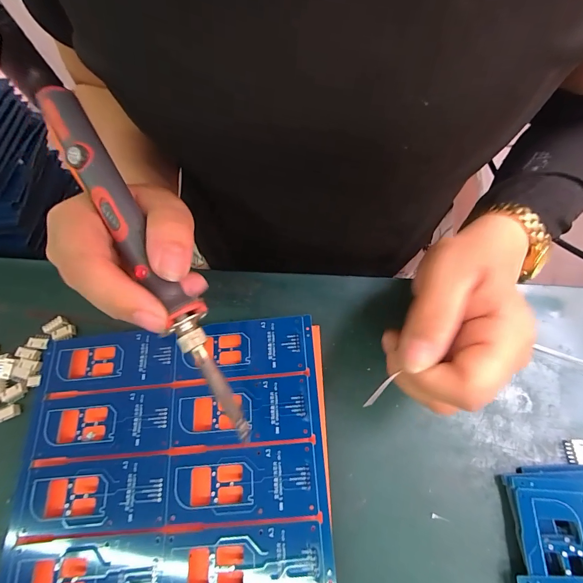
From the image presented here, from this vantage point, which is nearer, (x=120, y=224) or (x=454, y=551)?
(x=120, y=224)

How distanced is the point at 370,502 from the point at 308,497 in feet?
0.149

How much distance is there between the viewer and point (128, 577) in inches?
6.82

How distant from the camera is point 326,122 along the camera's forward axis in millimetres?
239

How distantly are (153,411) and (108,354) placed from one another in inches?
2.15

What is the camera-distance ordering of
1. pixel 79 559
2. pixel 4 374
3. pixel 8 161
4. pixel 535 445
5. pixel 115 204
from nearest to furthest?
pixel 115 204
pixel 79 559
pixel 535 445
pixel 4 374
pixel 8 161

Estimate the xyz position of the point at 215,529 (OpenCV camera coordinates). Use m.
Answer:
(-0.042, 0.135, 0.178)

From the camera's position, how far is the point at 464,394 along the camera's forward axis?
13.8 cm

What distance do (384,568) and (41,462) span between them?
221mm

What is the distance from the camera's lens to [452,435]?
20.8 cm

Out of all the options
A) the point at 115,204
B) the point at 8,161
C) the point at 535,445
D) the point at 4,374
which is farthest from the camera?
the point at 8,161

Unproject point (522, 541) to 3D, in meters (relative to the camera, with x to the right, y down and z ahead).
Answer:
(0.133, 0.145, 0.176)

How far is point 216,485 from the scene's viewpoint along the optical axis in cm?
18.7

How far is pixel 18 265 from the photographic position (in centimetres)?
28.7

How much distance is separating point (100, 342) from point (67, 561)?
127 mm

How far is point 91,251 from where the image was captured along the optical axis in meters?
0.144

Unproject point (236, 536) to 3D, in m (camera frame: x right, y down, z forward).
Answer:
(-0.030, 0.137, 0.176)

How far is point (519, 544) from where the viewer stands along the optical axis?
178 mm

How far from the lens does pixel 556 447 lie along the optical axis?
199 millimetres

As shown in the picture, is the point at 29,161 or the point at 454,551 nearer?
the point at 454,551

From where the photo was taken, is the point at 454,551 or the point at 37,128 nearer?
the point at 454,551

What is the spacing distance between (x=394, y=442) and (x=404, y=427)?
12 millimetres
